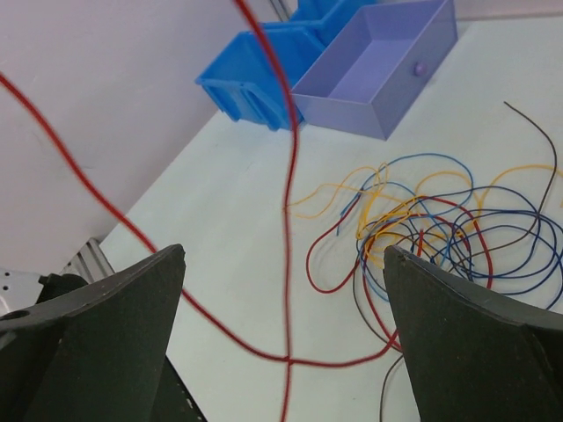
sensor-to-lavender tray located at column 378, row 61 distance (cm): 60.4
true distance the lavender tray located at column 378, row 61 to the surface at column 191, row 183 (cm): 42.2
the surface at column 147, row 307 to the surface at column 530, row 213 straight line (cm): 37.6
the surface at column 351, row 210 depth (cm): 46.0
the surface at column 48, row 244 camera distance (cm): 72.7
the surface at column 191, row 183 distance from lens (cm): 69.9
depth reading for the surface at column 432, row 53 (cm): 50.8
